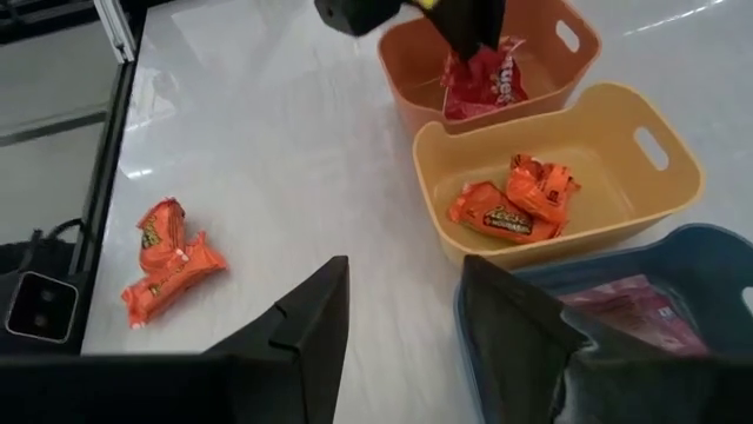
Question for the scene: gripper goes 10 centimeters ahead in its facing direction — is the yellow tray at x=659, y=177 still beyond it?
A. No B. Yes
B
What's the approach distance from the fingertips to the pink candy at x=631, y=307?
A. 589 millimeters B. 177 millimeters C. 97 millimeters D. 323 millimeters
C
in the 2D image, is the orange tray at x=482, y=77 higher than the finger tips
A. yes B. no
A
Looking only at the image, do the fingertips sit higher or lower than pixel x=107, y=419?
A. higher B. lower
A
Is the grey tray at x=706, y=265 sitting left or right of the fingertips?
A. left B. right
B
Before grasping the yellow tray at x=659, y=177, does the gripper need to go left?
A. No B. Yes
A
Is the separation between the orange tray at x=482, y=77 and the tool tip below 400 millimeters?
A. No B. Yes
B
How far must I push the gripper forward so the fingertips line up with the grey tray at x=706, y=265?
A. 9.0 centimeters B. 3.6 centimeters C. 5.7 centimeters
A
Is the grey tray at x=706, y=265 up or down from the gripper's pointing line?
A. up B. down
B
